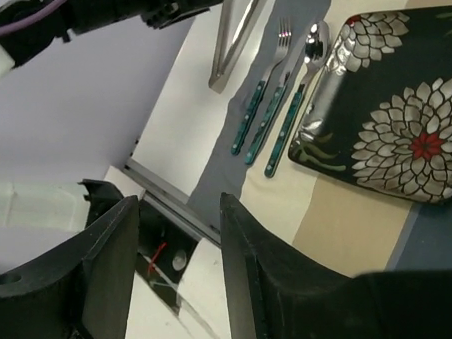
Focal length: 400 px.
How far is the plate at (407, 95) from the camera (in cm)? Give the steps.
Physical size ≈ 19.2 cm
Edges: (368, 188), (445, 7)
Size in pixels = √((445 - 368)² + (188 - 7)²) = 197 px
Depth = focal length × physical size / size in pixels = 400 × 19.2 / 197 = 39.0 cm
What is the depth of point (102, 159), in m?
0.866
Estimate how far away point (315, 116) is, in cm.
45.6
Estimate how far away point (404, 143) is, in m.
0.377
